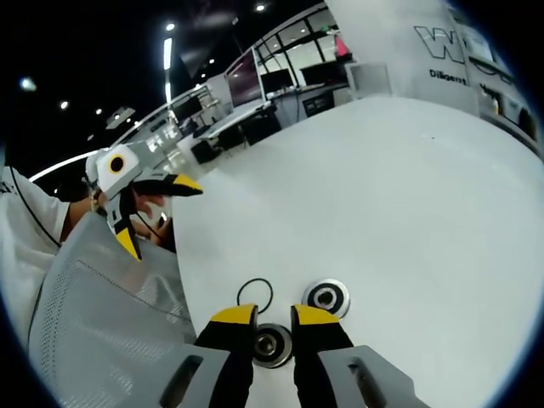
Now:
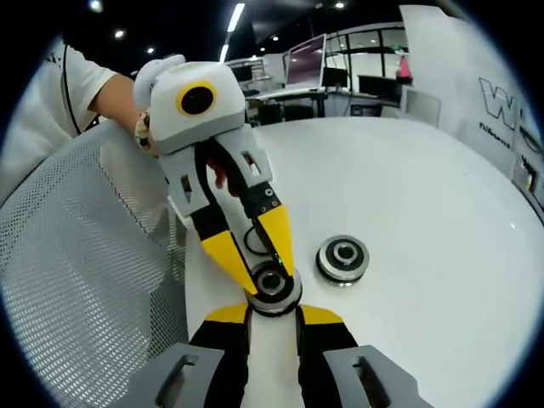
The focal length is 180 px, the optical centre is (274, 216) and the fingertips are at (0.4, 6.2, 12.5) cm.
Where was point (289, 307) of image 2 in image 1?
[283, 362]
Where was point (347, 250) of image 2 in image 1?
[326, 296]
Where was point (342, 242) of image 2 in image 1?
[320, 289]
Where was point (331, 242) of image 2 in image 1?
[310, 291]
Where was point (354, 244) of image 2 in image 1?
[332, 287]
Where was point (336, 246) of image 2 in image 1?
[315, 294]
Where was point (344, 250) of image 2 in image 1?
[323, 296]
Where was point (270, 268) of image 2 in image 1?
[263, 332]
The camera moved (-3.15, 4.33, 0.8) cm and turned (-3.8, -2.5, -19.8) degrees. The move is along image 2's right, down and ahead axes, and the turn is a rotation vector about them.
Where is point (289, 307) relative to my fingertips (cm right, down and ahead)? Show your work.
In image 1: (283, 362)
Lens distortion: too large to triangulate
Depth ≈ 11.4 cm
Right of the camera ≈ 1.1 cm
Down from the camera ≈ 6.3 cm
From the fingertips = (right, down, depth) - fingertips = (1.1, 6.3, 11.4) - (0.4, 6.2, 12.5) = (0.7, 0.1, -1.1) cm
If I closed now, would that point be between the fingertips? yes
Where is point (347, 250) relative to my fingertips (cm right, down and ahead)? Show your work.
In image 1: (326, 296)
Lens distortion: too large to triangulate
Depth ≈ 13.4 cm
Right of the camera ≈ 5.9 cm
Down from the camera ≈ 2.7 cm
From the fingertips = (right, down, depth) - fingertips = (5.9, 2.7, 13.4) - (0.4, 6.2, 12.5) = (5.5, -3.5, 0.9) cm
If I closed now, would that point be between the fingertips? no
